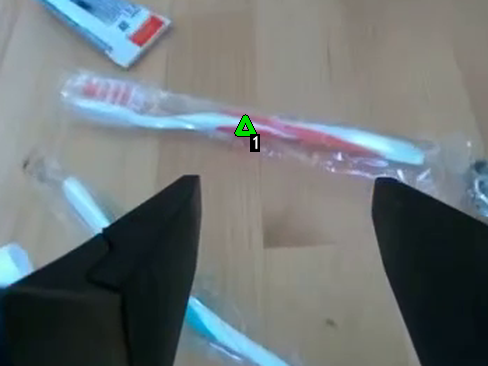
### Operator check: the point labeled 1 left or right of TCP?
Left

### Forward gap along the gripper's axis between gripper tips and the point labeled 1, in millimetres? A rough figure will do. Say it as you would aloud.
Eighty-seven millimetres

